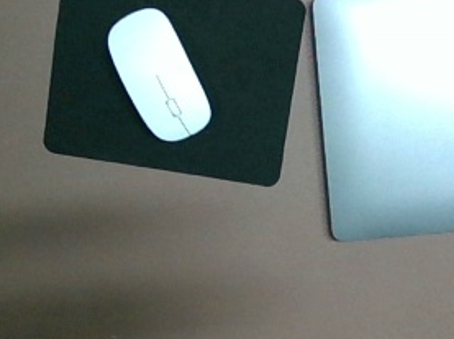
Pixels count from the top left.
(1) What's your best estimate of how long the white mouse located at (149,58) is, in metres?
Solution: Probably 0.111 m.
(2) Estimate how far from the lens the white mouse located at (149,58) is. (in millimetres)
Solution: Roughly 516 mm.
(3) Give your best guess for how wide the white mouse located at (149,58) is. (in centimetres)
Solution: Best guess: 5.5 cm.
